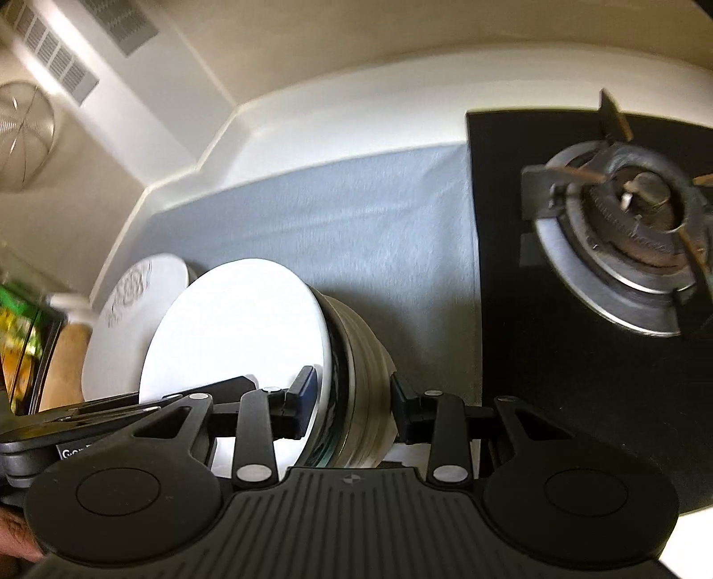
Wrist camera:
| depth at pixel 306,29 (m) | 0.347 |
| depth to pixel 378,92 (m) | 0.420 |
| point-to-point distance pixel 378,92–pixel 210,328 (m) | 0.419 |
